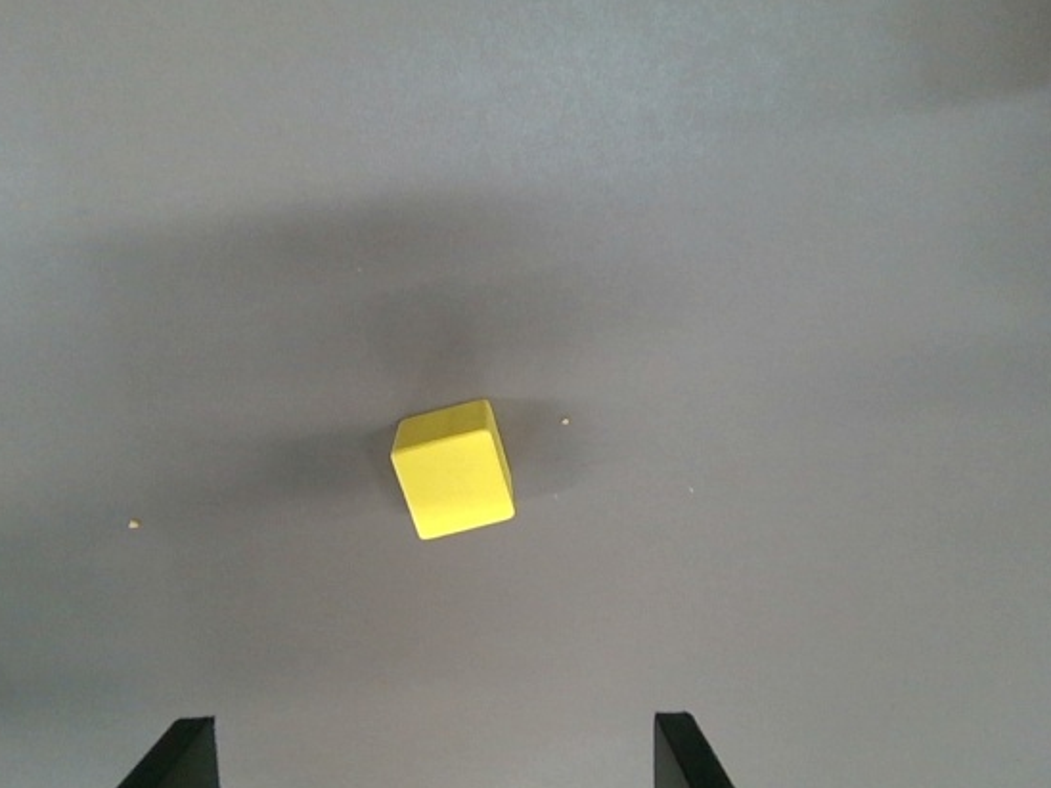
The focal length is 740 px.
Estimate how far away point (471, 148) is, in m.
0.344
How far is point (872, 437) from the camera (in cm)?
39.7
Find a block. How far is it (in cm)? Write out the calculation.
Location: (456, 473)
Edge pixels: (436, 409), (467, 530)
Apparent size = √((467 - 436)² + (530 - 409)²) = 125 px
True size ≈ 6.5 cm
Depth = focal length · true size / apparent size = 740 · 6.5 / 125 = 38.5 cm
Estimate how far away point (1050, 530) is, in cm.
41.8
